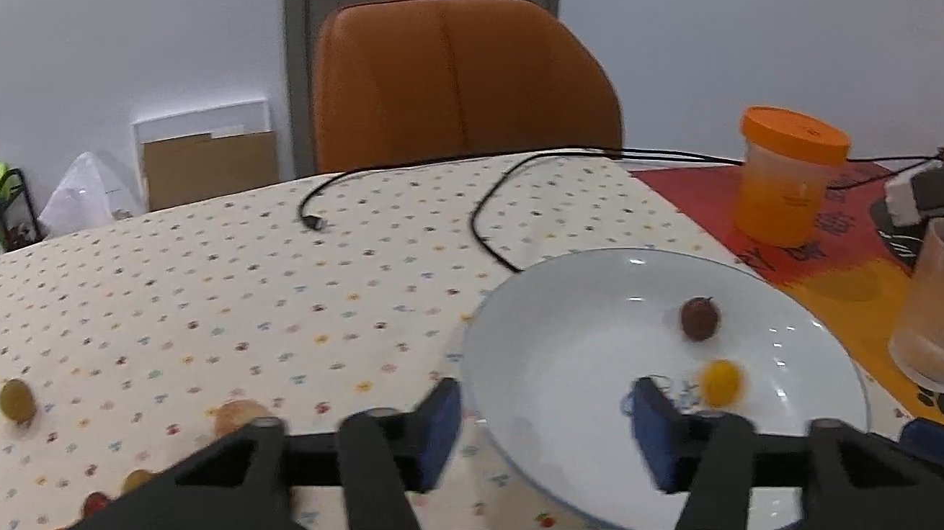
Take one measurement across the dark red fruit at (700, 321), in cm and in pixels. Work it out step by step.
Physical size ~ 2.7 cm
Edge pixels: (690, 298), (709, 338)
Size in pixels = sqrt((709 - 690)**2 + (338 - 298)**2) = 44 px
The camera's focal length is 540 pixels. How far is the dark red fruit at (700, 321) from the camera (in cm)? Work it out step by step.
Distance from the camera = focal length * physical size / size in pixels = 540 * 2.7 / 44 = 33.1 cm
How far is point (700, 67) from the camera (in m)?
1.151
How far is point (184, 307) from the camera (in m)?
0.306
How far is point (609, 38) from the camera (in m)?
1.456
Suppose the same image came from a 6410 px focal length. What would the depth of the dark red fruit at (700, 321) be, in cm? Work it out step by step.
Distance from the camera = focal length * physical size / size in pixels = 6410 * 2.7 / 44 = 393.3 cm
